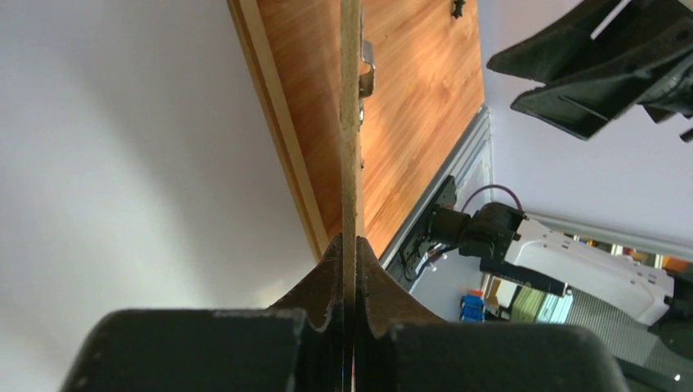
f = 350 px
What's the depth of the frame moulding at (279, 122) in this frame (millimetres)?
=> Somewhere near 310 mm.
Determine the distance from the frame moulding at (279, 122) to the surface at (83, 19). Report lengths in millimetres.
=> Around 146 mm, point to point.
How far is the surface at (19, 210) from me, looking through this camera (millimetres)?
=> I'd say 196 mm.
